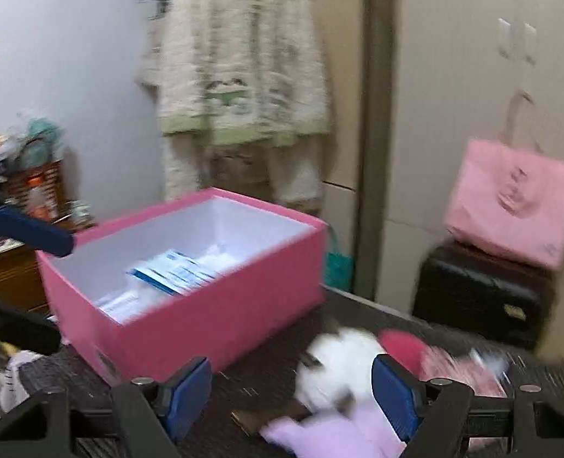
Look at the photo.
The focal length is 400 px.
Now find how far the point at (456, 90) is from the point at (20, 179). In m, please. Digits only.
1.396
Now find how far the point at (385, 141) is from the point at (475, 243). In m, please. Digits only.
0.420
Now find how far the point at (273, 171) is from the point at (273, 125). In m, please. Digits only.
0.256
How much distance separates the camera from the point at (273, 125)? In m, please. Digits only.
1.221
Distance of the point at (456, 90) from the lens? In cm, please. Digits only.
98.9
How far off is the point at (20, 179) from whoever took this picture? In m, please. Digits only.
1.193
